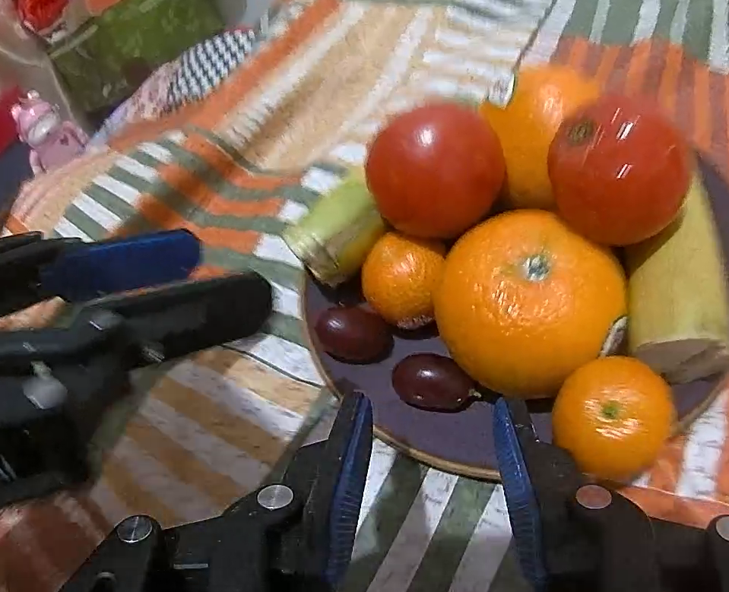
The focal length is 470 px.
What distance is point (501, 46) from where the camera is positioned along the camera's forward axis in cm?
27.9

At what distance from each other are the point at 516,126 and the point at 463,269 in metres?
0.059

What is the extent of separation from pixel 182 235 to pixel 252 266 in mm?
79

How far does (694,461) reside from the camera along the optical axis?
117mm

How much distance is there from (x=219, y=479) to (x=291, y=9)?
0.361 metres

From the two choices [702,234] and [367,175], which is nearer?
[702,234]

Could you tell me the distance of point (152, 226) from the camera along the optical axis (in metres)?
0.268

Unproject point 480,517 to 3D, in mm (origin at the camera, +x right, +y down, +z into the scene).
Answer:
(35, 70, 133)

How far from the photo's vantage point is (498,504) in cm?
13.4

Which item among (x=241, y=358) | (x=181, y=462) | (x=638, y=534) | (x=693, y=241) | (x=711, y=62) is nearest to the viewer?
(x=638, y=534)

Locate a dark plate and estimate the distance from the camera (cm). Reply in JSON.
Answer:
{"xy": [443, 438], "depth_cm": 15.1}

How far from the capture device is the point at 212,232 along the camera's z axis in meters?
0.268

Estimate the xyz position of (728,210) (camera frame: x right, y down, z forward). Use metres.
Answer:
(0.145, -0.036, 0.146)

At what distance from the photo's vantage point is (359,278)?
203 mm

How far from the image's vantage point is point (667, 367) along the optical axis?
0.399 feet

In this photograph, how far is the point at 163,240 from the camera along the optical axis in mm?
154

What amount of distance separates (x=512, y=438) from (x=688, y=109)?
24.8cm

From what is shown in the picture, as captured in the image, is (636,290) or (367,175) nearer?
(636,290)
